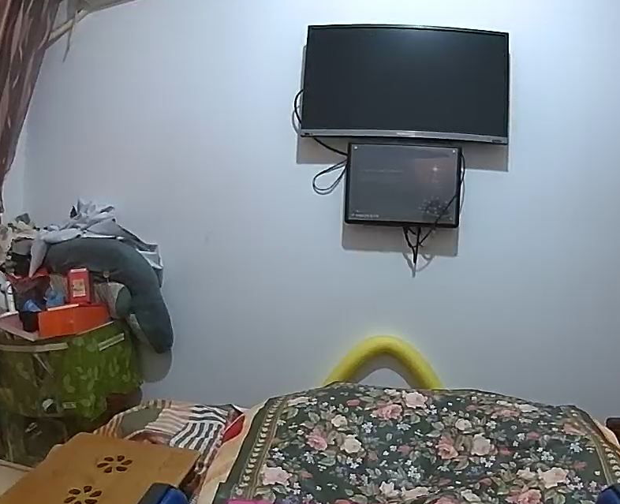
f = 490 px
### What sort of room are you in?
I'm in what looks like a bedroom with plain, pale walls.

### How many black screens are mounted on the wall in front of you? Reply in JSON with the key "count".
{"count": 2}

### Compute the norm of the vector from the floral bedspread at (x=430, y=450) to the cluttered green box at (x=59, y=371). A rough figure will do. Write numbers in words.
one hundred twenty-eight centimetres

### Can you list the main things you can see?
I can see two wall-mounted screens with dangling cables, a floral cover, a curved yellow object, a wooden board with flower-shaped cutouts, a curtain, and a green container piled with clutter.

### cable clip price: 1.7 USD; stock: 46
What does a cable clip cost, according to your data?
A cable clip costs 1.7 USD.

### Between the cluttered green box at (x=59, y=371) and the floral bedspread at (x=430, y=450), which is nearer the lens?
the floral bedspread

